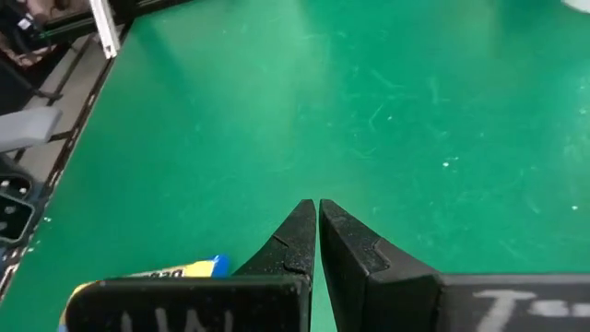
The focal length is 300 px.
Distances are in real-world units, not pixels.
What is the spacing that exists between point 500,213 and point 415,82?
0.153 metres

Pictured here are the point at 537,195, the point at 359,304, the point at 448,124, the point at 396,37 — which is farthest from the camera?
the point at 396,37

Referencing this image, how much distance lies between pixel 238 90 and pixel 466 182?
0.268 metres

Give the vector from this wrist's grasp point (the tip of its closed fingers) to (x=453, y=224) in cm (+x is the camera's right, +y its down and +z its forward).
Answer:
(10.9, 2.5, 11.2)

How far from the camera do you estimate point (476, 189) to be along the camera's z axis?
23.1 cm

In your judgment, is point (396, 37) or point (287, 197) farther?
point (396, 37)

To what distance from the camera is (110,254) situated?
28.4cm

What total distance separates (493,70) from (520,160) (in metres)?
0.106

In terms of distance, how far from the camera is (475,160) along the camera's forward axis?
244 millimetres

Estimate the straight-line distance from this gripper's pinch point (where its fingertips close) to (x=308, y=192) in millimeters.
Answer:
158

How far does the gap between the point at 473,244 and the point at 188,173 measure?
265 millimetres

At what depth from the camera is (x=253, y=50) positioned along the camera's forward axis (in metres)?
0.416

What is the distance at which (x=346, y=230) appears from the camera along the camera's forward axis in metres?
0.080

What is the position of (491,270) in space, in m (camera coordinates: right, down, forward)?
(0.133, 0.070, 0.198)

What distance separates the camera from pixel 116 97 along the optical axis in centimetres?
42.9

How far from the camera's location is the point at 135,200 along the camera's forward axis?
0.313 m

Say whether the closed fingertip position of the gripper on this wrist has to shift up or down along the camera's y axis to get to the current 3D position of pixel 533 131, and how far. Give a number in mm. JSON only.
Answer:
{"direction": "up", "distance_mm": 47}

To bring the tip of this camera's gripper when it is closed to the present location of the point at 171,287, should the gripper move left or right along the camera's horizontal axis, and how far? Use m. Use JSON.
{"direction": "left", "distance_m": 0.025}

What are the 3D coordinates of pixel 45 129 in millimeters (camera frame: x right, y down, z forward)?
(-484, -72, 579)

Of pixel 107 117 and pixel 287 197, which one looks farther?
pixel 107 117

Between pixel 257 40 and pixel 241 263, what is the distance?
1.039 feet

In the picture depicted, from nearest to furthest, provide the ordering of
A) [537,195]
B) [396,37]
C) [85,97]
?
[537,195] → [396,37] → [85,97]

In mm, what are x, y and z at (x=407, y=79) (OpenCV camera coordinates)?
(120, -90, 311)

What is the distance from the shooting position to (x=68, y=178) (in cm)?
35.9

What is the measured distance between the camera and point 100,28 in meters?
0.477

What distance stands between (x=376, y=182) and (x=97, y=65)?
50.2cm
